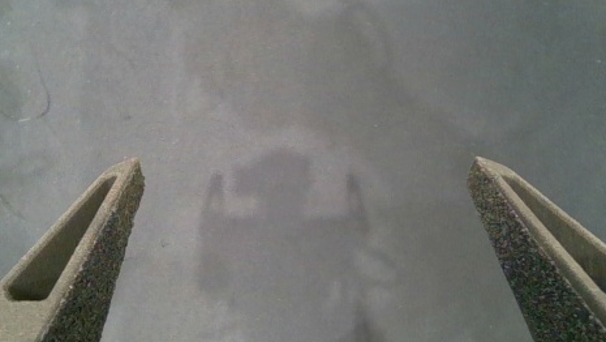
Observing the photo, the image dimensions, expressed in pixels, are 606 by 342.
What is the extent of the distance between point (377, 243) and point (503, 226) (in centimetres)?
24.2

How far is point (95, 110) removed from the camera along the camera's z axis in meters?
0.32

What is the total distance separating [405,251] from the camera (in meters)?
0.35

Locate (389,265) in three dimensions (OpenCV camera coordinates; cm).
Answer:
(6.9, 7.8, 35.0)

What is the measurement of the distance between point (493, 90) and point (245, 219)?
0.22m

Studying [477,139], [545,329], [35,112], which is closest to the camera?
[545,329]

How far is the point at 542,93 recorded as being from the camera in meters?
0.36

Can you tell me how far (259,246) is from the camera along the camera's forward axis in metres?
0.34

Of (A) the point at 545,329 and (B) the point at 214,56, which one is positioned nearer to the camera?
(A) the point at 545,329

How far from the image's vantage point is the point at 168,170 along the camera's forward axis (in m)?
0.32

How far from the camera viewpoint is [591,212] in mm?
367

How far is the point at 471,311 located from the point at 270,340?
0.555 feet

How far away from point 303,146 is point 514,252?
240mm

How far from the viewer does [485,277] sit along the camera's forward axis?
0.36 metres

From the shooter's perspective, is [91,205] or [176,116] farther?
[176,116]

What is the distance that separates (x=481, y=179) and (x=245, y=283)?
9.83 inches

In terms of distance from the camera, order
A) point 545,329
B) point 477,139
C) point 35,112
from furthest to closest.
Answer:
point 477,139 → point 35,112 → point 545,329

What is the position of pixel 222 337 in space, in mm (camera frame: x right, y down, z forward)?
(-67, 136, 336)

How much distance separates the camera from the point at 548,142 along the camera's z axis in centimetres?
36.0

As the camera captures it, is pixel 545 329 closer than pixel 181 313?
Yes

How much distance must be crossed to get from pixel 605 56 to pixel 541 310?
34.9 cm

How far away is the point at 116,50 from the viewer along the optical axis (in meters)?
0.32

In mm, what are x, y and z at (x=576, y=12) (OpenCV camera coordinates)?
(214, -124, 358)
